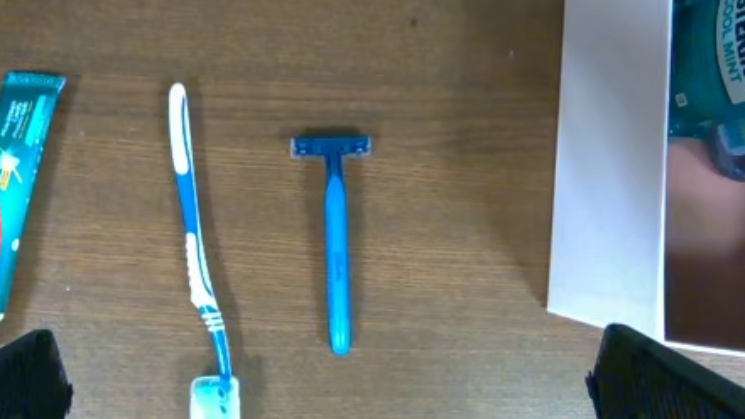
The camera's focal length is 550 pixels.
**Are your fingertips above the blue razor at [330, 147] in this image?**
No.

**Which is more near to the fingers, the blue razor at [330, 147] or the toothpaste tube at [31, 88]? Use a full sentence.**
Of the blue razor at [330, 147] and the toothpaste tube, the one with less distance to the fingertips is the blue razor.

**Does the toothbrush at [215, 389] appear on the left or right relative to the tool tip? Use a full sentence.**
With respect to the fingers, the toothbrush at [215, 389] is located on the left.

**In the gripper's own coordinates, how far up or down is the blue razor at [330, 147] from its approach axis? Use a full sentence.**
The gripper's vertical error to the blue razor at [330, 147], expressed in its own frame, is 2.0 in down.

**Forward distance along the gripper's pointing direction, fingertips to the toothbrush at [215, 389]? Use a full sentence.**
The axial distance from the jaws to the toothbrush at [215, 389] is 4.9 in.

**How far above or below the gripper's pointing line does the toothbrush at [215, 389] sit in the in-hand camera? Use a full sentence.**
In the wrist view, the vertical jog that puts the tool tip in line with the toothbrush at [215, 389] is 5.9 in down.

